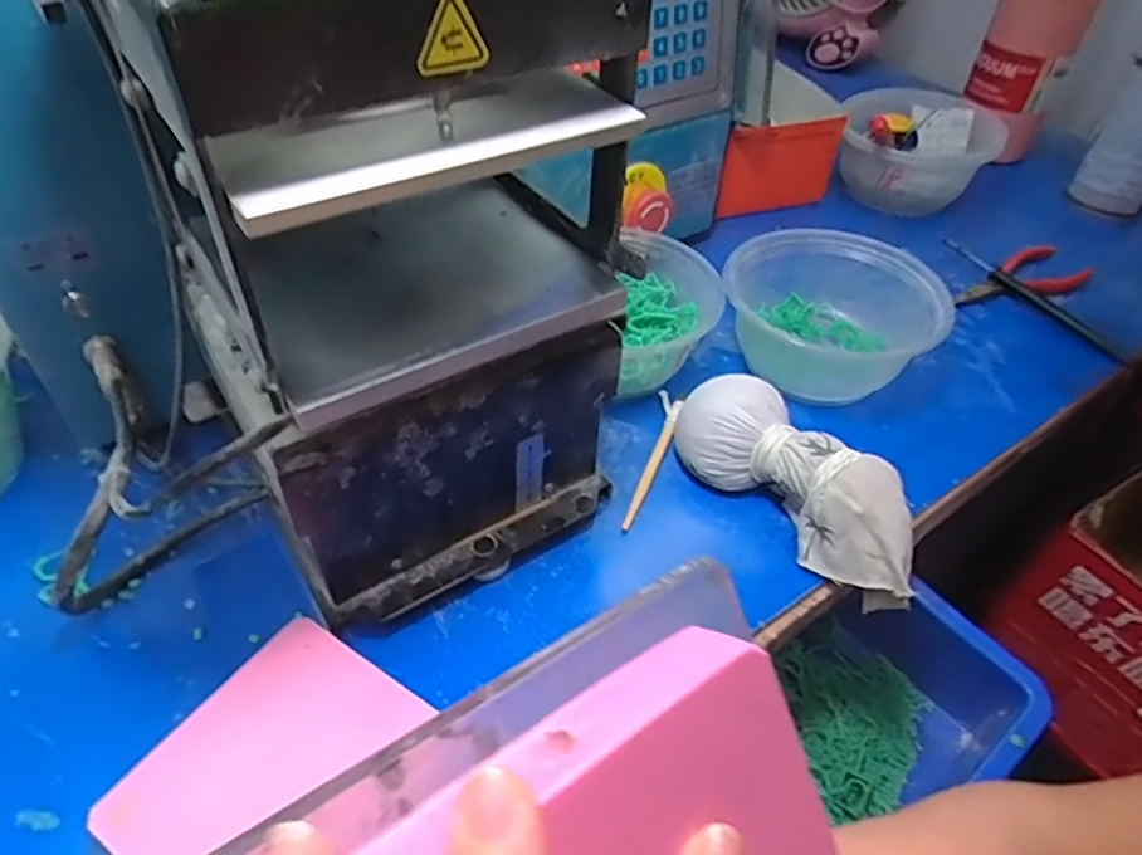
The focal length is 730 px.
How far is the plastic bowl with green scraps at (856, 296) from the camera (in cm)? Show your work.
Opposite edges: (734, 316), (955, 316)
Actual size ~ 14.4 cm
Size in pixels = 955 - 734 = 221 px
Distance = focal length * actual size / size in pixels = 730 * 14.4 / 221 = 47.6 cm
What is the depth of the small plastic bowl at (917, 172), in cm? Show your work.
Opposite edges: (839, 149), (1003, 149)
Actual size ~ 14.4 cm
Size in pixels = 1003 - 839 = 164 px
Distance = focal length * actual size / size in pixels = 730 * 14.4 / 164 = 64.1 cm
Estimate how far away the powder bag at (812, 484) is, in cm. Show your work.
Opposite edges: (680, 407), (910, 578)
Actual size ~ 15.3 cm
Size in pixels = sqrt((910 - 680)**2 + (578 - 407)**2) = 287 px
Distance = focal length * actual size / size in pixels = 730 * 15.3 / 287 = 38.9 cm
